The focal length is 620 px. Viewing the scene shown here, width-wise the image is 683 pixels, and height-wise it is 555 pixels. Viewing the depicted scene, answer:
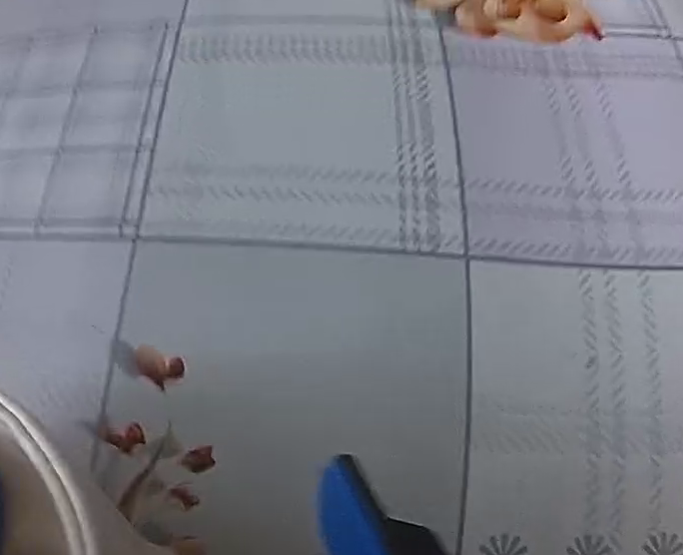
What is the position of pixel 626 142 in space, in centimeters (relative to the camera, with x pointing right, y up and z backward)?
(10.2, 4.7, -19.6)

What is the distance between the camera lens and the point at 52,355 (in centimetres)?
16.3

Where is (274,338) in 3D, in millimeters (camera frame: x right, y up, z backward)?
(-18, -17, -168)

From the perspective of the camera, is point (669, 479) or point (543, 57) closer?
point (669, 479)

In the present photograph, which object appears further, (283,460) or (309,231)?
(309,231)

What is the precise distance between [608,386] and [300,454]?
0.089 meters

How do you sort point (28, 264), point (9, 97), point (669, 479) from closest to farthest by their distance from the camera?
point (669, 479) → point (28, 264) → point (9, 97)

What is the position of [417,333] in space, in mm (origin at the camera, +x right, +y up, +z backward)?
(21, -15, -169)

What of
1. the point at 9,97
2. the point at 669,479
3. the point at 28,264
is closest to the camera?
the point at 669,479

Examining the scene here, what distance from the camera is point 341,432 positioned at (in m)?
0.157

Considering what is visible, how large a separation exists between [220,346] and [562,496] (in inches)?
4.06

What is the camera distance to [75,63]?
0.700 feet

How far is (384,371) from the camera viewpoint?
165mm

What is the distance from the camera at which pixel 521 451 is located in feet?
0.511

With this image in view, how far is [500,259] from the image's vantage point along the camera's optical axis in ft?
0.588

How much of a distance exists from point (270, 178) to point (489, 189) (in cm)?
6.9

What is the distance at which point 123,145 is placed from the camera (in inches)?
7.70

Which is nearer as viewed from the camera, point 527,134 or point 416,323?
point 416,323

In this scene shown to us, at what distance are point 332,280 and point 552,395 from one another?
0.231 ft

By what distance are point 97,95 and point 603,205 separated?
0.179 m

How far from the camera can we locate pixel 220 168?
0.628 feet

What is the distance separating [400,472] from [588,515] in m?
0.055

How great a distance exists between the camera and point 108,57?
0.214 metres
